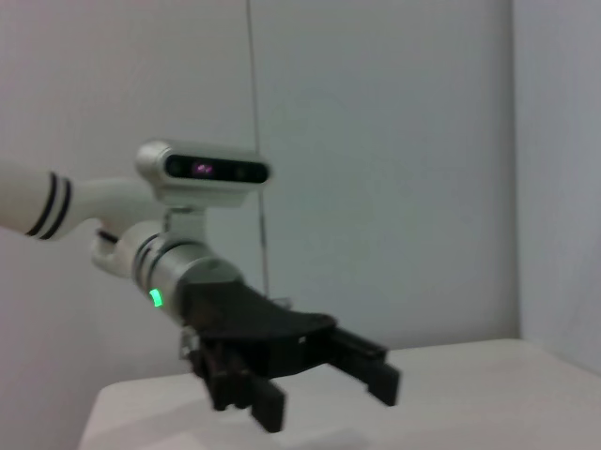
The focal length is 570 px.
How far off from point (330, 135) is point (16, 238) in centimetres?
42.4

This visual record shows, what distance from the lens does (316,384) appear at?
0.708m

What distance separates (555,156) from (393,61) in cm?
24.7

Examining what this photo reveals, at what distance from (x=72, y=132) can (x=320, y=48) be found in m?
0.336

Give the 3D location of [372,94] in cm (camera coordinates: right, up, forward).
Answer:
(9.0, 18.2, 78.3)

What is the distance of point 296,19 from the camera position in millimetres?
747

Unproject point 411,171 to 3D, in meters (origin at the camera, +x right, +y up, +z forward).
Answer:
(0.149, 0.079, 0.810)

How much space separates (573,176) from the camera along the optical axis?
0.715 meters

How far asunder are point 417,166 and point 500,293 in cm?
23.9

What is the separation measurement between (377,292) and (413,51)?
34.2 centimetres

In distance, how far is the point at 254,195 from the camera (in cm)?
76.7

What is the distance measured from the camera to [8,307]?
730 millimetres

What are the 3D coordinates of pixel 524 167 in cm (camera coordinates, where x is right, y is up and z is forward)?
(30.4, 8.3, 80.1)

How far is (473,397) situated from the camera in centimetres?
66.5

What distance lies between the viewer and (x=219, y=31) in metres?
0.730

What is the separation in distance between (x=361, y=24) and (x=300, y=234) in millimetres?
294

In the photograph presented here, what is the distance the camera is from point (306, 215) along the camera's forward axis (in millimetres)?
788

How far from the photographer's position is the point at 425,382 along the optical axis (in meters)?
0.711
